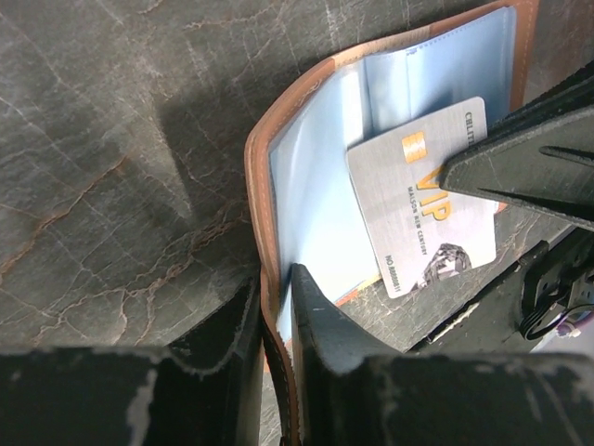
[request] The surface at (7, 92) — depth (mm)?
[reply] 89mm
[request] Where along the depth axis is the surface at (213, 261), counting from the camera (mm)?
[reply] 138mm
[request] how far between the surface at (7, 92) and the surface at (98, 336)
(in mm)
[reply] 75mm
